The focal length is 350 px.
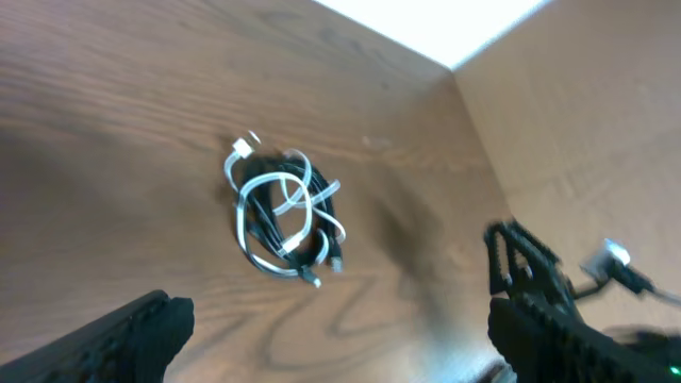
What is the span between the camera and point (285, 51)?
1.772ft

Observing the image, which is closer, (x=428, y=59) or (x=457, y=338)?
(x=457, y=338)

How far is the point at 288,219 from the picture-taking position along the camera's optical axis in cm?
41.8

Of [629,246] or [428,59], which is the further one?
[428,59]

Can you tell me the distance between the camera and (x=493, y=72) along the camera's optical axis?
980 millimetres

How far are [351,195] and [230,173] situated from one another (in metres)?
0.189

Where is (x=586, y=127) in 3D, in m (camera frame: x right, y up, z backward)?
(0.588, 0.156, -0.826)

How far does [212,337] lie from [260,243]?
106mm

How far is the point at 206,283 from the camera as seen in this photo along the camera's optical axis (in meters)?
0.325

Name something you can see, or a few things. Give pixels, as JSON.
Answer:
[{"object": "cables", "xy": [283, 213]}]

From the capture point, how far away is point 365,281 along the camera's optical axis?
0.464 m

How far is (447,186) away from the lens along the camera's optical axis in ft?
2.407

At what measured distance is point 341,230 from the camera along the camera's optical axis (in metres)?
0.449

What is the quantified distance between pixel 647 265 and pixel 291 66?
0.860 metres

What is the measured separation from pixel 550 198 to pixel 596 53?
358mm

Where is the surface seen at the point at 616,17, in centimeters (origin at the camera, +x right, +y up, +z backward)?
(62.4, 39.8, -78.1)

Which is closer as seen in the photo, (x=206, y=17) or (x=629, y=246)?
(x=206, y=17)

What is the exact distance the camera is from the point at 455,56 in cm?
101.9
